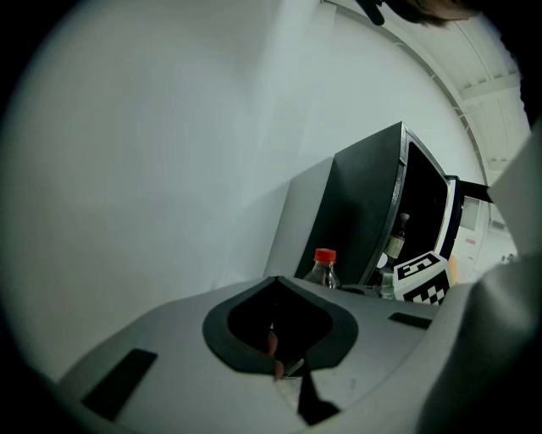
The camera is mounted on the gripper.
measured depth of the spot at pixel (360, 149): 35cm
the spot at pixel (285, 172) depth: 47cm
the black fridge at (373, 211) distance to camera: 26cm
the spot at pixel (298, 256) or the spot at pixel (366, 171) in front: the spot at pixel (366, 171)
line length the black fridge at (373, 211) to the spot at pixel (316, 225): 30cm
